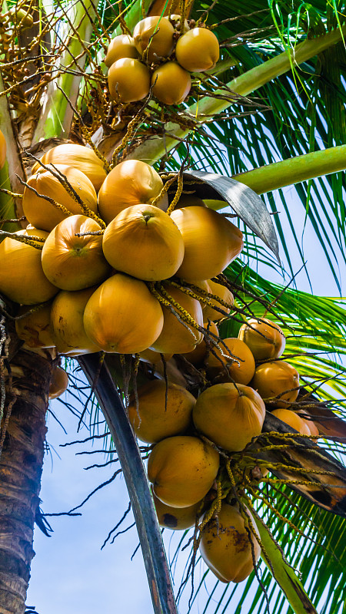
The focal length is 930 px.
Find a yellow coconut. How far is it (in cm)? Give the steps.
Position in the image: (231, 544)
Edges: (230, 581), (231, 505)
Size in pixels = √((231 − 230)² + (581 − 505)²) = 76 px
Real size ≈ 21.0 cm
Distance from the camera = focal length × real size ÷ size in pixels = 930 × 21.0 ÷ 76 = 257.0 cm
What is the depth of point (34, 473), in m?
2.346
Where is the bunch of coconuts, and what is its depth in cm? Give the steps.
Position in the image: (218, 427)
Edges: (209, 567), (230, 293)
Size in pixels = √((230 − 209)² + (567 − 293)²) = 275 px
Real size ≈ 76.2 cm
Distance from the camera = focal length × real size ÷ size in pixels = 930 × 76.2 ÷ 275 = 257.7 cm
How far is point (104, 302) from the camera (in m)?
2.146
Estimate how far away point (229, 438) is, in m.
2.517
